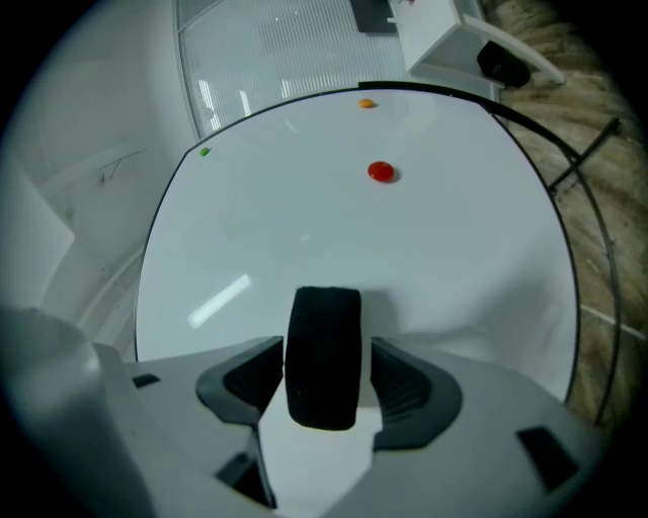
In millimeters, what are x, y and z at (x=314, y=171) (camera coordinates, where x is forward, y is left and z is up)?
(174, 14, 110)

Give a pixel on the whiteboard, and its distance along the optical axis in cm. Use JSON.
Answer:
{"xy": [425, 263], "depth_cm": 12.1}

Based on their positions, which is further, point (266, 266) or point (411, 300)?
point (266, 266)

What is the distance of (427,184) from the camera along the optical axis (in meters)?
0.138

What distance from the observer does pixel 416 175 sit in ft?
0.469

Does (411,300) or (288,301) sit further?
(288,301)

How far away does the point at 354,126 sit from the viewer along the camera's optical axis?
7.20 inches

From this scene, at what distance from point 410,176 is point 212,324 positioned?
0.288 meters

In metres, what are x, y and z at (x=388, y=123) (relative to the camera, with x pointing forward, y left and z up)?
(0.173, -0.093, 0.202)

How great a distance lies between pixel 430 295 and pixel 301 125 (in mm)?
308

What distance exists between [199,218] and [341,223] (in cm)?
23.6

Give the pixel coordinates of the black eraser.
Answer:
(324, 354)

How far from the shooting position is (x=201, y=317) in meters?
0.158

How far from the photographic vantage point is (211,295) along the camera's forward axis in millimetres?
162

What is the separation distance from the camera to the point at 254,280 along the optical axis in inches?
6.02

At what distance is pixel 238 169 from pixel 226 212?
0.089 metres

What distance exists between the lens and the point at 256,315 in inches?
5.62

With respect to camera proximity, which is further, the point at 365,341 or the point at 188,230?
the point at 188,230

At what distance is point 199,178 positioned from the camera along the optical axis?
250 mm
